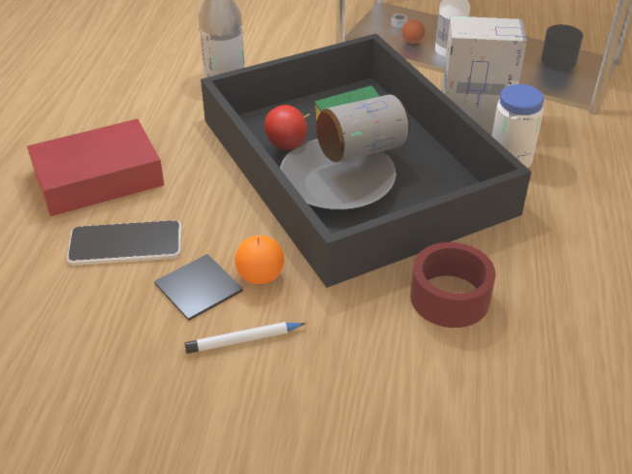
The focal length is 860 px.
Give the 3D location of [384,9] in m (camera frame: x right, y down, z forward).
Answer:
(0.125, -0.417, 1.568)

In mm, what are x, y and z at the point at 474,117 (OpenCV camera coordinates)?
(235, -177, 1270)

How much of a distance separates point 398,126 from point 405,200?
0.101 meters

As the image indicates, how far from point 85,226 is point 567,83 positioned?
0.790 meters

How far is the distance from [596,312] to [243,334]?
0.423 metres

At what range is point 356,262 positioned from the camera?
3.458 feet

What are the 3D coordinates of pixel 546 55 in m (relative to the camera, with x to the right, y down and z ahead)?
(0.382, -0.301, 1.419)

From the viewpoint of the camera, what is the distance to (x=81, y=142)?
120.0 cm

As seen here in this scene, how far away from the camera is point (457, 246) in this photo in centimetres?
104.3

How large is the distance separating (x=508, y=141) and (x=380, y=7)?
502mm

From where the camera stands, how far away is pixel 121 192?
1.179 metres

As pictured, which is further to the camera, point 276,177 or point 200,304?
point 276,177

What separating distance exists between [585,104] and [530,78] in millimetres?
105

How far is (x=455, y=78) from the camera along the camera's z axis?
4.028ft

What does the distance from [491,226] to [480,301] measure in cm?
18.1

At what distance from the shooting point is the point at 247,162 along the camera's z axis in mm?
1188

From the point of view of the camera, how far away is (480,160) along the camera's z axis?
118.8cm

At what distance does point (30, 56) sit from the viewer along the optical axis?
1456mm

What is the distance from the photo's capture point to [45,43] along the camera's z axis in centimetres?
149.0
